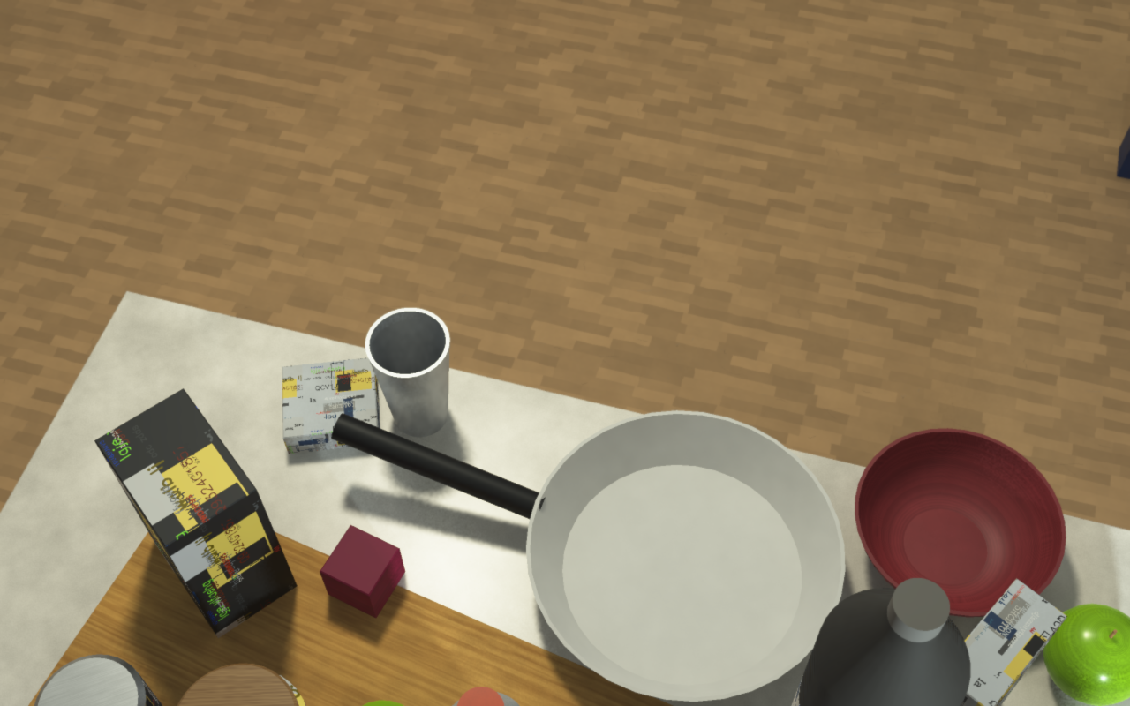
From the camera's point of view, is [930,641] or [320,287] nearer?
[930,641]

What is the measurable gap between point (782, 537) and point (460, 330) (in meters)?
1.229

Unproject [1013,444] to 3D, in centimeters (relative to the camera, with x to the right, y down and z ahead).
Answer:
(69.2, 14.1, 212.4)

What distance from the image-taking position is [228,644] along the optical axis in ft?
3.431

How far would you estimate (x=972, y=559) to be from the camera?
3.524ft

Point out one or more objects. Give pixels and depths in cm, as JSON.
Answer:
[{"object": "block", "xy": [363, 571], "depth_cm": 103.0}, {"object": "pan", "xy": [666, 548], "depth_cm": 108.2}]

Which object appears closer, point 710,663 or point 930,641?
point 930,641

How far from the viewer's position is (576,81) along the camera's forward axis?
2.560 m

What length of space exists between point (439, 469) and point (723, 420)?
0.753ft

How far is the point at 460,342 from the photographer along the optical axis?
2.239m

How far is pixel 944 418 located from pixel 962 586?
3.702 ft

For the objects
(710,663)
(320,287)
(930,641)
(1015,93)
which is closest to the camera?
(930,641)

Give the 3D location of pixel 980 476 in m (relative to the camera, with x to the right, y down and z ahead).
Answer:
(0.330, 0.098, 1.094)

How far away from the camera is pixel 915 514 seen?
3.595ft

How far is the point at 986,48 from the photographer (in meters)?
2.597

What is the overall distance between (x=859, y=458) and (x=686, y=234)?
503mm

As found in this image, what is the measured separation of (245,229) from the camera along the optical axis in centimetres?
237.5

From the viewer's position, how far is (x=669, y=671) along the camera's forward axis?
102.7 centimetres
